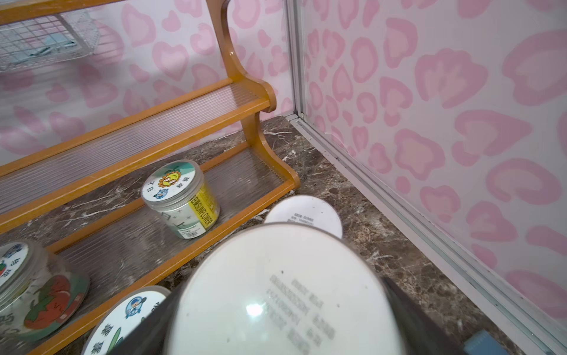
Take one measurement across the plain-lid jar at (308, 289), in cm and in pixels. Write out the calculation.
Actual span ≈ 8.0 cm
Opposite edges: (184, 289), (383, 289)
Apparent span = 383 - 184 = 199 px
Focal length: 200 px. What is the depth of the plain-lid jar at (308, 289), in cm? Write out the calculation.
Depth = focal length * actual span / apparent span = 200 * 8.0 / 199 = 8.0 cm
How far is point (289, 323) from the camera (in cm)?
7.3
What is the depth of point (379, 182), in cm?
43.5
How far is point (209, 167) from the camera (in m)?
0.439
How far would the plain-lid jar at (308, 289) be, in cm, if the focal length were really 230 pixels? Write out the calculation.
Depth = focal length * actual span / apparent span = 230 * 8.0 / 199 = 9.2 cm
